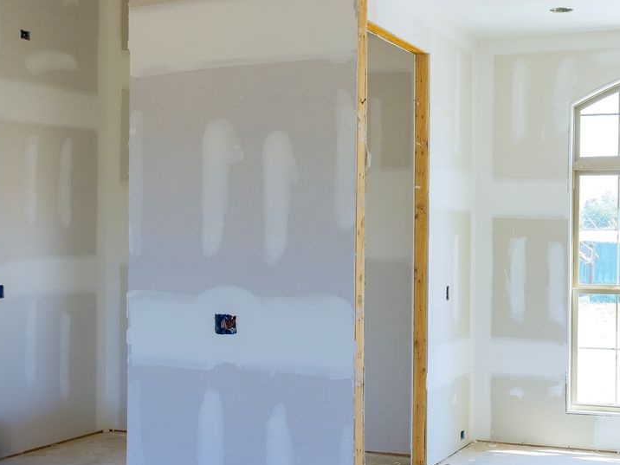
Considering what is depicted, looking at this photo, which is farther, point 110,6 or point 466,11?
point 110,6

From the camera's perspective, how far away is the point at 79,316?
6708 mm

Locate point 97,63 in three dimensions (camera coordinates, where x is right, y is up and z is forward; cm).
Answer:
(-152, 122, 691)

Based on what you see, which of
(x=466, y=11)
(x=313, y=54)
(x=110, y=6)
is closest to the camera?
(x=313, y=54)

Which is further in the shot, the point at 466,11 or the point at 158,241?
the point at 466,11

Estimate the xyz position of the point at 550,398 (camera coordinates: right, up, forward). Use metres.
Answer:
(1.67, -1.15, 6.56)

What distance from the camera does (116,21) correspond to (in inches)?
274

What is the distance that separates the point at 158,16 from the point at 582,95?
12.2 ft

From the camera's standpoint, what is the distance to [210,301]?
3622mm

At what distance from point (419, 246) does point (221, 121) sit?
2575 millimetres

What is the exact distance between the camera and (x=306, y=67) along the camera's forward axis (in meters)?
3.45

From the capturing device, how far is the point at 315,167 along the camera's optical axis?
11.3ft

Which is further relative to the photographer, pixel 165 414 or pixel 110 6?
pixel 110 6

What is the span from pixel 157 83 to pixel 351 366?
1.32 metres

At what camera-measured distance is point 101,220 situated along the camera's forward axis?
6.90m

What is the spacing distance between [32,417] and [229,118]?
3533 mm

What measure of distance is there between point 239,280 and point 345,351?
490 millimetres

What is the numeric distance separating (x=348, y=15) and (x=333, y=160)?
52 centimetres

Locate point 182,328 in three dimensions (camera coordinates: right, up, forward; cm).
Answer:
(-48, -36, 367)

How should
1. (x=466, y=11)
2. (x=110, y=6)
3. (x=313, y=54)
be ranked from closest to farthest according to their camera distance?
1. (x=313, y=54)
2. (x=466, y=11)
3. (x=110, y=6)

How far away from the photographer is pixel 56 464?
5.96 metres

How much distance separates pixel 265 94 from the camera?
352 cm

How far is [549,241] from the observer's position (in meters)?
6.55
